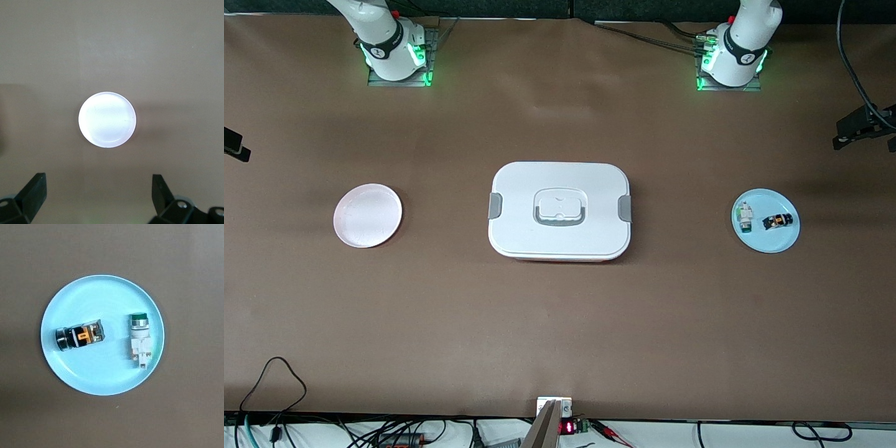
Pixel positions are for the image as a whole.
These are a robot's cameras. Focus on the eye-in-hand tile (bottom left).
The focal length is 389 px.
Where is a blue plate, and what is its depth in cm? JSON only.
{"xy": [95, 374], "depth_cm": 60.7}
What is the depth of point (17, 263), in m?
0.575
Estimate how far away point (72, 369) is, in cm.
60.4
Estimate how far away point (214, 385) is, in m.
0.618
